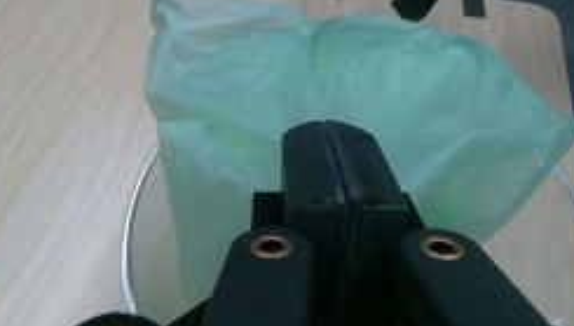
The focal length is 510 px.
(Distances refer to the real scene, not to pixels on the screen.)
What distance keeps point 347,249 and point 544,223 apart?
12.93 inches

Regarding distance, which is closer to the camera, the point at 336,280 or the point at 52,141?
the point at 336,280

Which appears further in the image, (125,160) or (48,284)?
(125,160)

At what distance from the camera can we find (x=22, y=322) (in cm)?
31.0

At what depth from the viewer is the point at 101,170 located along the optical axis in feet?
1.23

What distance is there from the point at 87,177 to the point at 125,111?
0.216 ft

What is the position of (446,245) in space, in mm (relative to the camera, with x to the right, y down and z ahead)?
(23, 12, 76)

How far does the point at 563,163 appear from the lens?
0.40 m

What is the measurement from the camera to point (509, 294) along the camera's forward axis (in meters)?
0.06

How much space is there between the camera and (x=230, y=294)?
0.06m

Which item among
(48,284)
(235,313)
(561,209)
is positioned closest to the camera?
(235,313)

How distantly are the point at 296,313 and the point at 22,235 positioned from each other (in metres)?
0.34

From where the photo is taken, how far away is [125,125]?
1.315 feet

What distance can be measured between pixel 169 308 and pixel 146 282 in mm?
23

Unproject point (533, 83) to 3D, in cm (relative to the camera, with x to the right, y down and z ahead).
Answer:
(21.5, -7.0, 44.4)

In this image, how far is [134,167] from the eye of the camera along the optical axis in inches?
14.88

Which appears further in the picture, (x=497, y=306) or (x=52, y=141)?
(x=52, y=141)

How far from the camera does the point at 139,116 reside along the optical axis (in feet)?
1.33

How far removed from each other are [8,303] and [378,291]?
305 millimetres

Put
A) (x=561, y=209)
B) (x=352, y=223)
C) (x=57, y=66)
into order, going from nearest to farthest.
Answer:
1. (x=352, y=223)
2. (x=561, y=209)
3. (x=57, y=66)

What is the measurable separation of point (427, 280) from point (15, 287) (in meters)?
0.32

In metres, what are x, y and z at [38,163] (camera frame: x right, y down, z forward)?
(-0.186, 0.000, 0.377)

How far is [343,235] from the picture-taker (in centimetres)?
8.3
